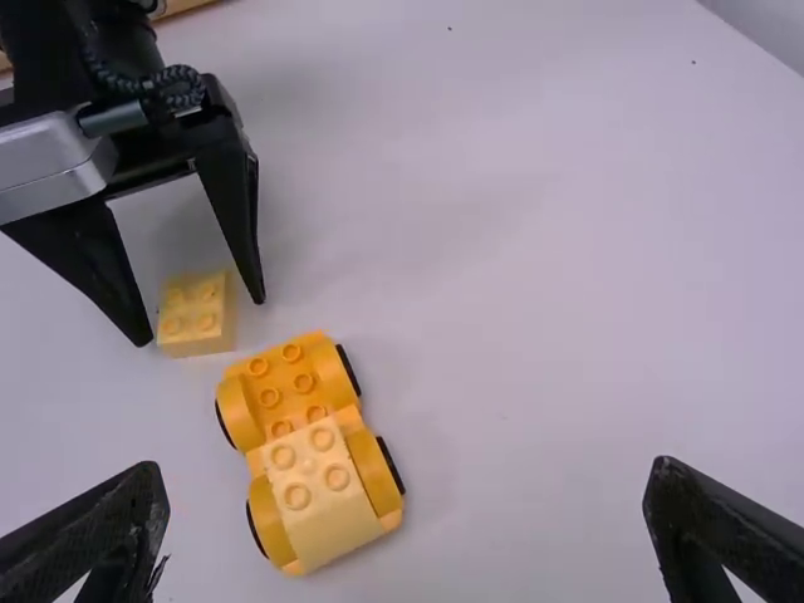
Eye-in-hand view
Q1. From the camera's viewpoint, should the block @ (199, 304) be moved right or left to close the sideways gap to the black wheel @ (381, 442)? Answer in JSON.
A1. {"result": "right"}

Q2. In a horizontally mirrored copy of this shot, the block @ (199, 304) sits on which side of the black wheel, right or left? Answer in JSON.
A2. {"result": "right"}

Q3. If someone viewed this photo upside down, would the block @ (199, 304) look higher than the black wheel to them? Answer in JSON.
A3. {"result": "no"}

